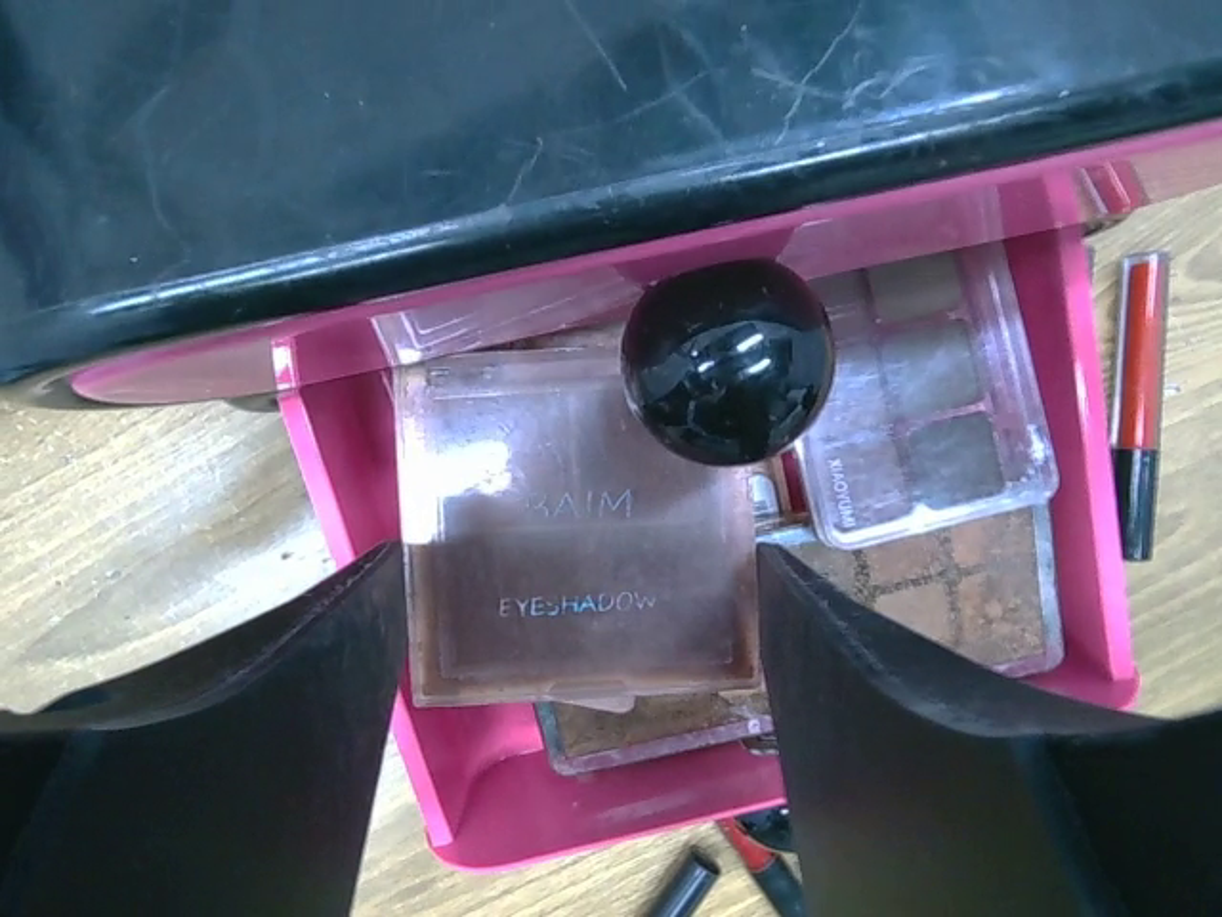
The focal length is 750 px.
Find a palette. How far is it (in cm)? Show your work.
Position in the image: (583, 558)
Opposite edges: (403, 531), (754, 517)
Size in the image = sqrt((754 - 403)**2 + (531 - 517)**2) = 351 px
Actual size ~ 7.1 cm
Depth = focal length * actual size / size in the image = 750 * 7.1 / 351 = 15.2 cm
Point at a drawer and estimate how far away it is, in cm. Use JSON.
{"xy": [499, 810], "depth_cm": 18.6}
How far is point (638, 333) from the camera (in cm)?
10.3
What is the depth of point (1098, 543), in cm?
16.8
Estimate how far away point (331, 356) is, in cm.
11.1
